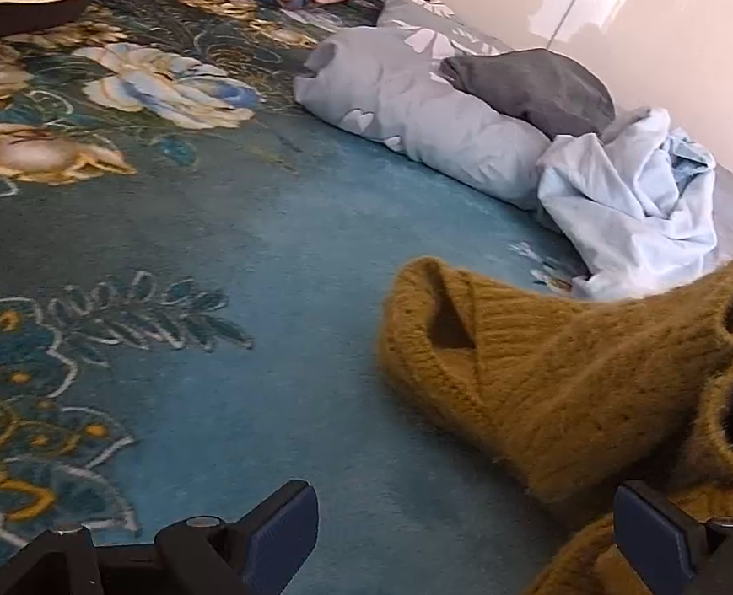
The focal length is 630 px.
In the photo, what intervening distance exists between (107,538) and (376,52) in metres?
0.573

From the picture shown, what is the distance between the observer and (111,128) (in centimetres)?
45.9

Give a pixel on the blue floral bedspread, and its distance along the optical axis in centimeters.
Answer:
(195, 297), 32.6 centimeters

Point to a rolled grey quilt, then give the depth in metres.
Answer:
(414, 112), 0.588 metres

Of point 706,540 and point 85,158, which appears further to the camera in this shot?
point 85,158

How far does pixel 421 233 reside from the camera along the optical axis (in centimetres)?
50.3

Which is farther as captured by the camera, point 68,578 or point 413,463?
point 413,463

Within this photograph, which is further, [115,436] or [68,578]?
[115,436]

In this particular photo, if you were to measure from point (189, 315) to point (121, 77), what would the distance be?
355mm

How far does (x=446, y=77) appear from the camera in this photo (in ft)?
2.379

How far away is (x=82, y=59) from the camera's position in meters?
0.544

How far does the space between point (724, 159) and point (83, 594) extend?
91.09 inches

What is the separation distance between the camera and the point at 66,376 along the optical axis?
0.246m

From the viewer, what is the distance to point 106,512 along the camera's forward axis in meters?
0.202

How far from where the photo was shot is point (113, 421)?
0.237 meters

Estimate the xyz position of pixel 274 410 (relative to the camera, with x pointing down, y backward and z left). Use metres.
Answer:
(0.050, -0.280, 0.042)

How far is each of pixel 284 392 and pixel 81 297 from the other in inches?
4.46

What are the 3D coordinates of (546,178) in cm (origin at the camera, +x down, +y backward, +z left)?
(-11.3, -56.4, -16.5)

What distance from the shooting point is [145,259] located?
1.115ft

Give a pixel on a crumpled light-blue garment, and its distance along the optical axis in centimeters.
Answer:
(633,196), 52.8 centimeters

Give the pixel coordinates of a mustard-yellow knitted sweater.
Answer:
[600,390]
